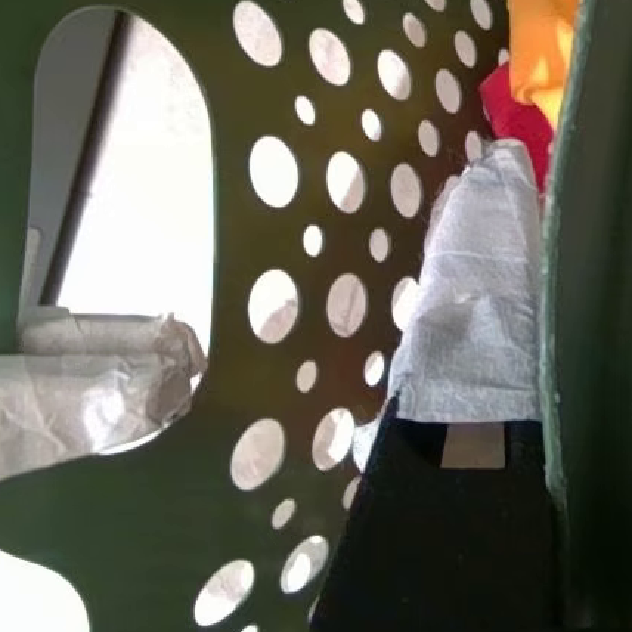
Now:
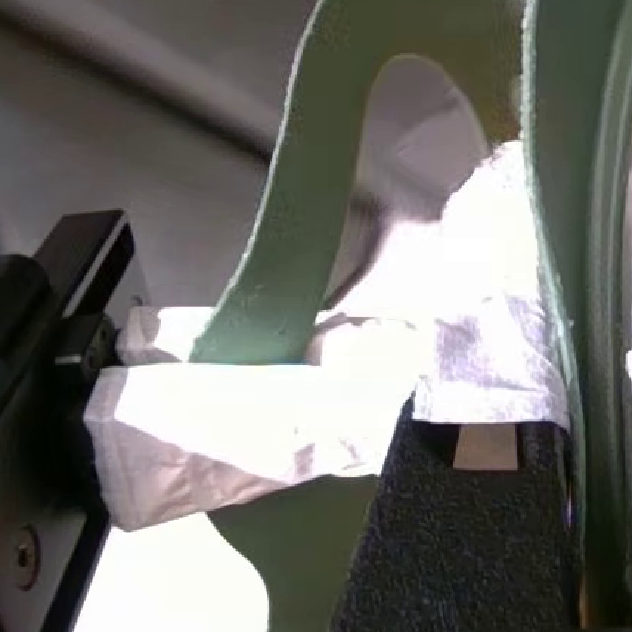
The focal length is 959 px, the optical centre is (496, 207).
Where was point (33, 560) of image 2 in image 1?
moved
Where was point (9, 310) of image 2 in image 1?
moved
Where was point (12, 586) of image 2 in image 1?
moved
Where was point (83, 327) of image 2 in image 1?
moved
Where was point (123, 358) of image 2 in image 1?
moved
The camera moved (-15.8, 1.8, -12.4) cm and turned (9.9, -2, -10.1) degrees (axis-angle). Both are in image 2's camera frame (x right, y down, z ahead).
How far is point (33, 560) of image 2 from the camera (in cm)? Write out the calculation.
Same point in image 1: it moved, so can't triangulate
Depth by eye ≈ 16.5 cm
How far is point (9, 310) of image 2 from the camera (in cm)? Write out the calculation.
Same point in image 1: it moved, so can't triangulate
Depth by eye ≈ 17.6 cm
